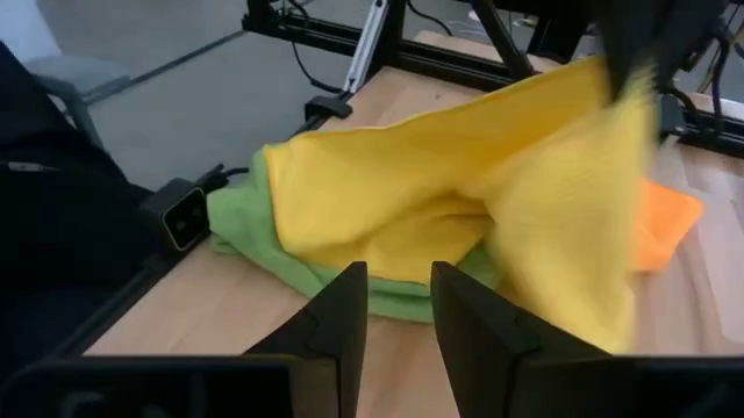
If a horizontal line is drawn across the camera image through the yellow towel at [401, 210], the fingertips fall below it.
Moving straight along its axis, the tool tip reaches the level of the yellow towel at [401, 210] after 20 centimeters.
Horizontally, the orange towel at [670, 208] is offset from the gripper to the right.
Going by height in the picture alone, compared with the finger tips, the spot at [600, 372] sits lower.
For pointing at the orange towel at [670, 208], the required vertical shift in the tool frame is down.
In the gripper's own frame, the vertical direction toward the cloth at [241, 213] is down.
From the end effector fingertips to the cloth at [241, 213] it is 22 centimeters.
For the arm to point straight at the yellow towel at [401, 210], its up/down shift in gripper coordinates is 5 centimeters down.
